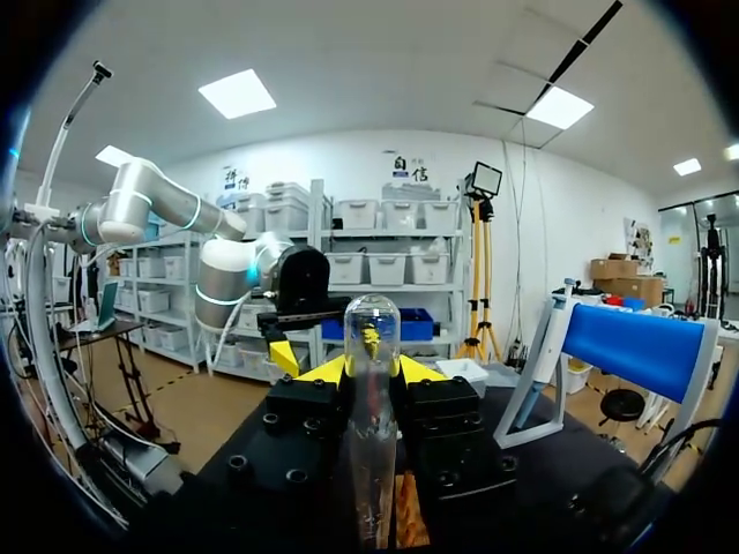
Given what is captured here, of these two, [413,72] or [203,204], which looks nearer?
[203,204]

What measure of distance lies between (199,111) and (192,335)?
2286 millimetres

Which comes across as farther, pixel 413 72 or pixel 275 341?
pixel 413 72

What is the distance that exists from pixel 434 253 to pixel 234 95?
7.239 ft

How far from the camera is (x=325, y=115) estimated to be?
2.11m

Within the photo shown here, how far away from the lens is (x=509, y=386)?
0.50 m

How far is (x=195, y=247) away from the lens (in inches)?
83.67

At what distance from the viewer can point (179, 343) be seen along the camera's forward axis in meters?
2.06

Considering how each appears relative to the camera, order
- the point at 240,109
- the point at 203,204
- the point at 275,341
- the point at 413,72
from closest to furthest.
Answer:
1. the point at 275,341
2. the point at 203,204
3. the point at 413,72
4. the point at 240,109

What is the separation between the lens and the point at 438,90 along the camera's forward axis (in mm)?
1672

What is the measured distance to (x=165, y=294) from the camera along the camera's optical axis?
2.23 metres

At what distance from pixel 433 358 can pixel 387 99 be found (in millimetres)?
2410

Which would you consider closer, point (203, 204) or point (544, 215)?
point (203, 204)

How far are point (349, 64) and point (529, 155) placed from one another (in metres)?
2.34

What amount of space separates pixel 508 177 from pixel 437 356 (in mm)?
2106

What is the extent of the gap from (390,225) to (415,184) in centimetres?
77.2

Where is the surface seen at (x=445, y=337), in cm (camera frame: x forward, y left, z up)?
(181.6, -55.7, -53.6)

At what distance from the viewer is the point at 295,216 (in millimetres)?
1967

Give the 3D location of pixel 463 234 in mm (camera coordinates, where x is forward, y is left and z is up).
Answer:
(1792, -691, 270)

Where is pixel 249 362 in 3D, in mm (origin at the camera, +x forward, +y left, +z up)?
(1857, 1110, -833)

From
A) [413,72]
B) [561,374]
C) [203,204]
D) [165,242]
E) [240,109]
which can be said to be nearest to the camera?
[561,374]

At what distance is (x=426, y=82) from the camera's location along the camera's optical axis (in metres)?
1.58

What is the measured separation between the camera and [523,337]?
7.503 ft
